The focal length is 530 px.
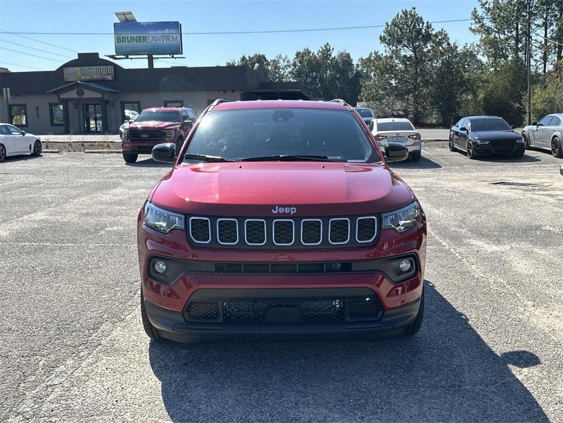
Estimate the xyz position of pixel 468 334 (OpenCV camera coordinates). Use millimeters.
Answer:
(1431, 936, 4059)

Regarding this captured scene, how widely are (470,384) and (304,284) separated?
1.25m

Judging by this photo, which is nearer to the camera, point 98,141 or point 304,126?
point 304,126

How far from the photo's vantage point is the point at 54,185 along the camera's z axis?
13.2 meters

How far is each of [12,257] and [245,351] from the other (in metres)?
3.96

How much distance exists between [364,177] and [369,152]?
849 mm

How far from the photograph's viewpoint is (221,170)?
391 centimetres

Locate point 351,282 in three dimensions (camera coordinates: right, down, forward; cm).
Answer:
(41, 42, 314)

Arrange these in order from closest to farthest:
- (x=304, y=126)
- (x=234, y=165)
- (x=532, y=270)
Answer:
(x=234, y=165) → (x=304, y=126) → (x=532, y=270)

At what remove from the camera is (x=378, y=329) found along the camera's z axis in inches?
127

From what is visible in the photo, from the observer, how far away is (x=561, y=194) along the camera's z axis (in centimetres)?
1123

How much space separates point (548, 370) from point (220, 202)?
7.88 ft

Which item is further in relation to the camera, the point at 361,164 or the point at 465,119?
the point at 465,119

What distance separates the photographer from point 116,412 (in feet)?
9.95

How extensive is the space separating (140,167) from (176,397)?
1526 centimetres

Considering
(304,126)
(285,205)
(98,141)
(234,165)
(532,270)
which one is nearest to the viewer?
(285,205)

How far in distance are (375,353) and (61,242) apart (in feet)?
16.3

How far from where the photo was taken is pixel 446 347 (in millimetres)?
3842

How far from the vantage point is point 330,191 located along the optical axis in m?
3.40

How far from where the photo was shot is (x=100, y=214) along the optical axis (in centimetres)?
922

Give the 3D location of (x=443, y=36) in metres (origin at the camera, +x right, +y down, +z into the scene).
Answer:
(15.83, -17.05, 52.00)

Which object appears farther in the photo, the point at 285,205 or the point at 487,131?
the point at 487,131

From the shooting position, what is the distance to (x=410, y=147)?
60.0ft
